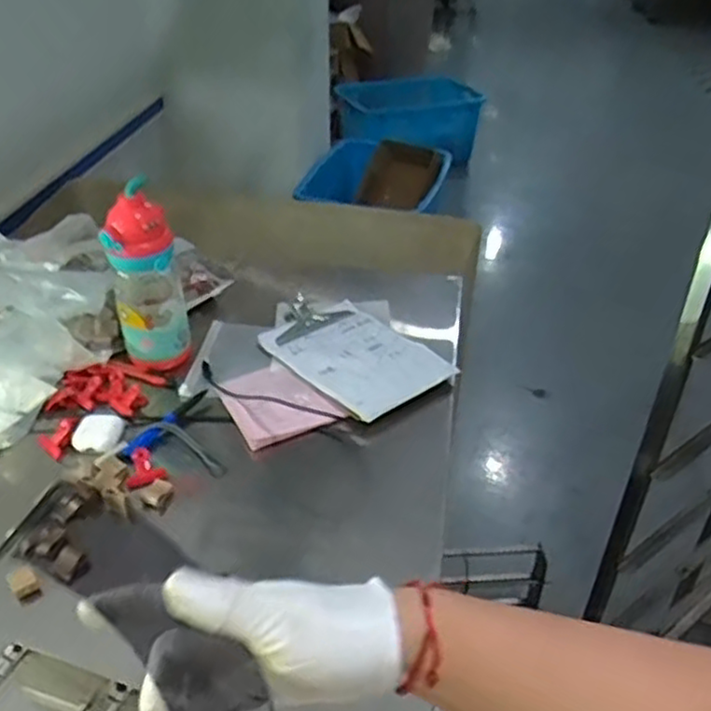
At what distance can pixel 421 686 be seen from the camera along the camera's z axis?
364 mm

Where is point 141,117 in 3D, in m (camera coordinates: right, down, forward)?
(-0.710, -0.791, 2.409)

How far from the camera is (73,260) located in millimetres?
926

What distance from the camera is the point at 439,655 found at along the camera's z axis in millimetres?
360

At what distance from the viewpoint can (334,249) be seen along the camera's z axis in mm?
1757

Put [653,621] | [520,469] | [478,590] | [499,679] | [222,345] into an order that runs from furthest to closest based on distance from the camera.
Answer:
[520,469]
[478,590]
[653,621]
[222,345]
[499,679]

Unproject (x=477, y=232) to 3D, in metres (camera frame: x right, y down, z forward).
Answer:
(0.253, -0.255, 1.508)

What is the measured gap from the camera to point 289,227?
1761 millimetres

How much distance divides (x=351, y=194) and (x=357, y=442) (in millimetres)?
2161

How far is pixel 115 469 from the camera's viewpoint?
2.355ft

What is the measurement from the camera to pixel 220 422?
2.550 feet

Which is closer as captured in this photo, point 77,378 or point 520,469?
point 77,378

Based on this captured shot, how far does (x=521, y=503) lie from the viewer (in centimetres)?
196.1

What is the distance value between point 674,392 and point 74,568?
23.51 inches

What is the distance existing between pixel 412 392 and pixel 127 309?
328 mm

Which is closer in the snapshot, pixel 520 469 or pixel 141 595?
pixel 141 595

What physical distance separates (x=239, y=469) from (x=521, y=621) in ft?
1.374

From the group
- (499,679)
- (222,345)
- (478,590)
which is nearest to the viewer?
(499,679)

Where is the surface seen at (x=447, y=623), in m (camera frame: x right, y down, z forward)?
(0.046, 0.133, 0.361)

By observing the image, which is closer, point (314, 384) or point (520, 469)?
point (314, 384)

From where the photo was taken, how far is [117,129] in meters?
2.382

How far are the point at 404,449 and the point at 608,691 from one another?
16.42 inches

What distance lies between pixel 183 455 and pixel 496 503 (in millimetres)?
1333
